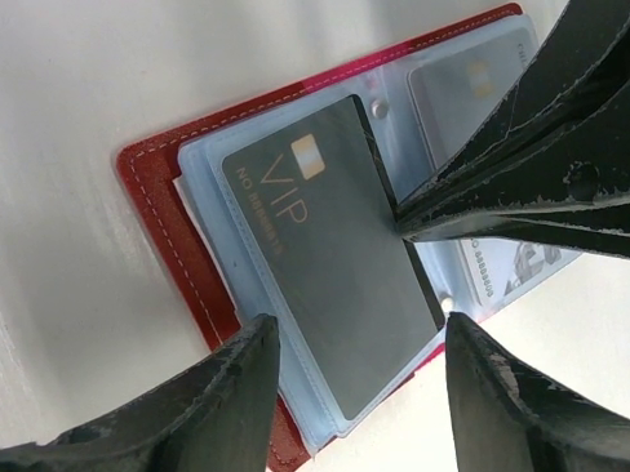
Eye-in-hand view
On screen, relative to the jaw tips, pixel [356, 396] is lower.
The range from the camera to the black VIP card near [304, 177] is 6 inches.
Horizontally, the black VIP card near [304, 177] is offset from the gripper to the left.
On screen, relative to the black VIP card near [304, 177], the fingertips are lower.
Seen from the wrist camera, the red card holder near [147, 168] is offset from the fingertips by 2 inches left.
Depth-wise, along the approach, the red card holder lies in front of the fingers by 1 inch.
